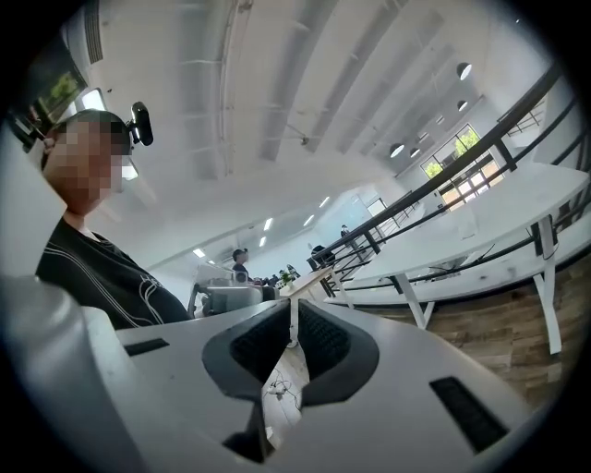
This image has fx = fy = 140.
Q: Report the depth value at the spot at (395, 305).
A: From the lens, the spot at (395, 305) is about 1.61 metres away.
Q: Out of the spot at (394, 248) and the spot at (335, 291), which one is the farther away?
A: Of the spot at (394, 248) and the spot at (335, 291), the more distant from the viewpoint is the spot at (335, 291).
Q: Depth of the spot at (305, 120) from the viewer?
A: From where the picture was taken, the spot at (305, 120) is about 3.62 metres away.
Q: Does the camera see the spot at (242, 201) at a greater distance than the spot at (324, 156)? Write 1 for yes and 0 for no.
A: 0
